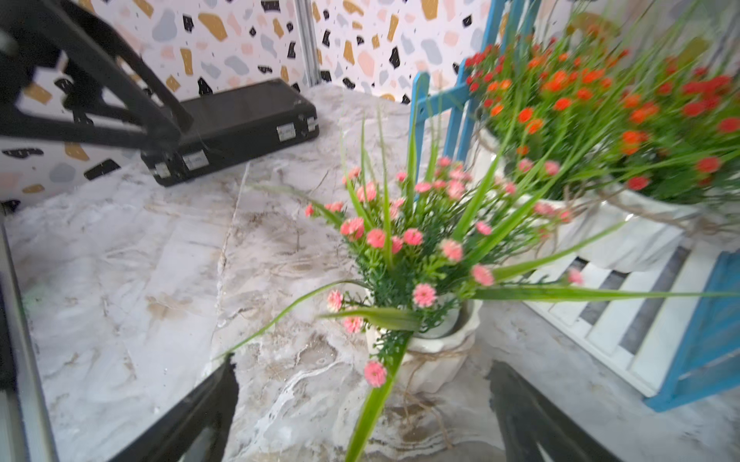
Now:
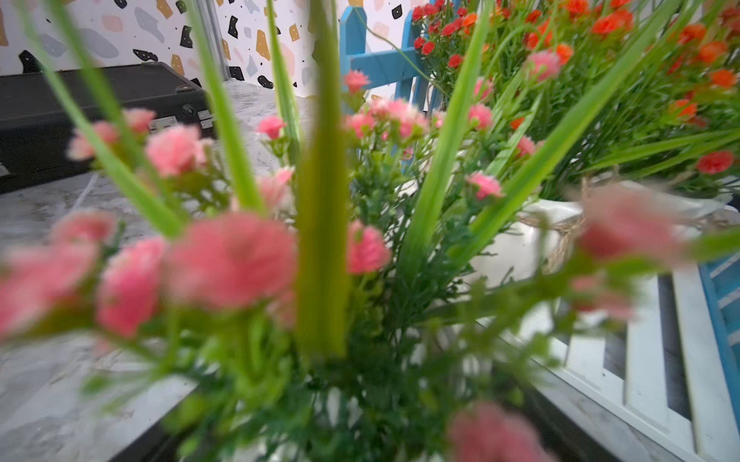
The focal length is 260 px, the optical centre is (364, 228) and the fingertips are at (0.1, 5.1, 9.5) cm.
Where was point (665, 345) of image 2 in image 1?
[641, 311]
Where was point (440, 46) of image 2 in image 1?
[483, 87]
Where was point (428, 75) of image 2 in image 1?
[475, 102]
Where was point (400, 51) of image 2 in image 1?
[453, 92]
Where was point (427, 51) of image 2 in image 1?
[473, 89]
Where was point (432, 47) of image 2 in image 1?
[476, 87]
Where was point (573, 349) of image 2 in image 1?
[559, 302]
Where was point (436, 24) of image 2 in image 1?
[480, 71]
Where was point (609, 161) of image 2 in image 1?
[580, 177]
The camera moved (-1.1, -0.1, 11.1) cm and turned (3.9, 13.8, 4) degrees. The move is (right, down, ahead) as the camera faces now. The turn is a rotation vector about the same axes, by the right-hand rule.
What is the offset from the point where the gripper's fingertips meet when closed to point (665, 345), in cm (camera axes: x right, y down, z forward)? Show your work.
Same point in image 1: (641, 311)
Lens distortion: small
Corrected for the turn = (641, 311) rotated by (-3.9, -13.8, -4) degrees = (541, 299)
Disparity in x = 541 - 665 = -124 px
Pixels from centre = 541 - 364 = 177 px
Depth = (focal length * move right - pixels from centre * move ahead) / disparity = (260 * (-1.1) - 177 * 11.1) / (-124) = (-286 - 1964.7) / (-124) = -2250.7 / (-124) = 18.2 cm
Right of the camera ≈ 21.1 cm
Down from the camera ≈ 7.6 cm
From the fingertips = (right, down, depth) - fingertips = (21.1, 7.6, 18.2) - (0.1, 5.1, 9.5) = (21.0, 2.5, 8.7) cm
Would the fingertips close on that exact spot? no
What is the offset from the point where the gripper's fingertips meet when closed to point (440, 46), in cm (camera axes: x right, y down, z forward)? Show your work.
Same point in image 1: (483, 87)
Lens distortion: small
Corrected for the turn = (483, 87) rotated by (-3.9, -13.8, -4) degrees = (403, 113)
Disparity in y = 113 - 46 = 67 px
Pixels from centre = 113 - 228 = -115 px
Depth = (focal length * move down - pixels from centre * move ahead) / disparity = (260 * (-0.1) - (-115) * 11.1) / 67 = (-26 - (-1276.5)) / 67 = 1250.5 / 67 = 18.7 cm
Right of the camera ≈ 5.5 cm
Down from the camera ≈ -12.3 cm
From the fingertips = (right, down, depth) - fingertips = (5.5, -12.3, 18.7) - (0.1, 5.1, 9.5) = (5.4, -17.4, 9.2) cm
Would the fingertips close on that exact spot? no
